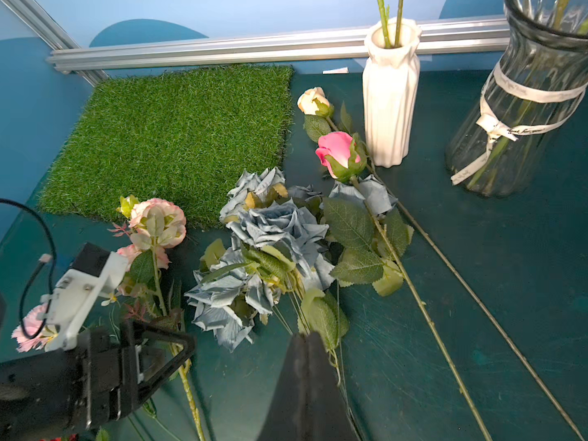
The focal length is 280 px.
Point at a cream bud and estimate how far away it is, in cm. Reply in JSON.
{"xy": [314, 100], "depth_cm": 43.7}
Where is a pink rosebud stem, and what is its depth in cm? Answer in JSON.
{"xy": [335, 149], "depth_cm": 33.0}
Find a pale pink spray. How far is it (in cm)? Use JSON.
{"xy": [156, 222], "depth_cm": 38.0}
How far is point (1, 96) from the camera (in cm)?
53.2
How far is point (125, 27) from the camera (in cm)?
55.4
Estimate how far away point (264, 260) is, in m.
0.26
